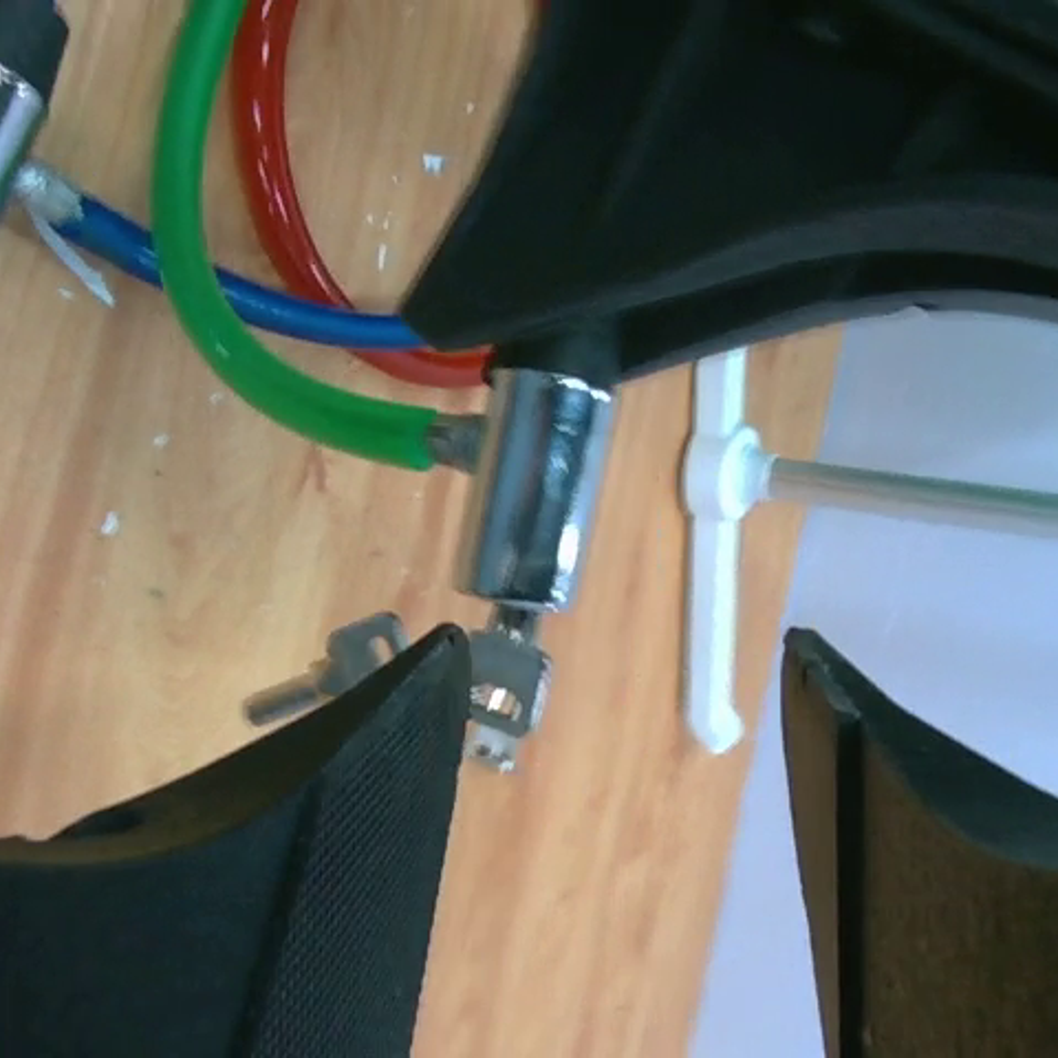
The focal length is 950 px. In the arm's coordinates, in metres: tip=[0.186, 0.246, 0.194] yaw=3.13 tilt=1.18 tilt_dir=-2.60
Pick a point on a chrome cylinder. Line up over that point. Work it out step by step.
Chrome cylinder: at (547, 408)
Going straight down, the gripper lands at: (498, 616)
Offset right in the image ≈ 0.014 m
Offset up in the image ≈ 0.033 m
Image right, in the arm's axes = (cos(yaw), sin(yaw)) = (cos(3.13), sin(3.13)) = (-1.000, 0.012)
Image up, in the arm's axes = (-sin(yaw), cos(yaw)) = (-0.012, -1.000)
Move = offset right × image right + offset up × image up = 0.014 × (-1.000, 0.012) + 0.033 × (-0.012, -1.000) = (-0.014, -0.033) m
Goal = tip + move = (0.186, 0.246) + (-0.014, -0.033) = (0.172, 0.213) m
Distance to move = √((-0.014)² + (-0.033)²) = 0.036 m
Lined up already (within 0.02 m)? 0.036 ≥ 0.02, so no
